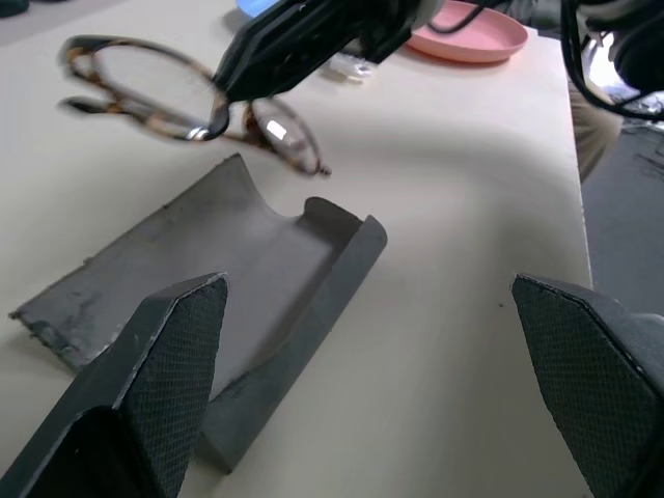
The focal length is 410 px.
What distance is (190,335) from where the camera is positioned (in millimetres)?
78

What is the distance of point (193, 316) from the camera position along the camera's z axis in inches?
3.17

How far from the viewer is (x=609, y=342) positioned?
0.215ft

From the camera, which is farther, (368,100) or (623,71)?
(368,100)

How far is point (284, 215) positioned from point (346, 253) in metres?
0.072

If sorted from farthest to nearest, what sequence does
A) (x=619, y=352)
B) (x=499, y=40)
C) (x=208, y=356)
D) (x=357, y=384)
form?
(x=499, y=40), (x=357, y=384), (x=208, y=356), (x=619, y=352)

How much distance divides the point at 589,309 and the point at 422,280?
18.4 centimetres

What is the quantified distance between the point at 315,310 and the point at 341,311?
0.022 metres

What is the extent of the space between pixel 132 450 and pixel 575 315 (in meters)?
0.078

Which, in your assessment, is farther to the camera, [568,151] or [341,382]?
[568,151]

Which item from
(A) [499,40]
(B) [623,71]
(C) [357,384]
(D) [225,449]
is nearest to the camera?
(D) [225,449]

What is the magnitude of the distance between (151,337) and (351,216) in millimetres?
197

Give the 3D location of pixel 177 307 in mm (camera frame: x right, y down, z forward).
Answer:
(-28, 10, 74)

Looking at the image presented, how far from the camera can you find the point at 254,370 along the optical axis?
0.176 meters

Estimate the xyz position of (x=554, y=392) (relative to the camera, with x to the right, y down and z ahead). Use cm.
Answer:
(4.5, 2.9, 8.3)

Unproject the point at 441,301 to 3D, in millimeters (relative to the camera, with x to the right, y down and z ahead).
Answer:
(64, 30, 245)

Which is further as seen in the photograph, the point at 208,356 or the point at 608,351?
the point at 208,356

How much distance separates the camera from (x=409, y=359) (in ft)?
0.708

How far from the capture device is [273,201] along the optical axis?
11.40 inches

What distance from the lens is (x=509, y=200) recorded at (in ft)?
1.066

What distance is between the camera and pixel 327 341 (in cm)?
21.8

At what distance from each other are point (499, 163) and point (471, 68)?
0.205 meters

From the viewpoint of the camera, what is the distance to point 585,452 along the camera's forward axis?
0.072 meters
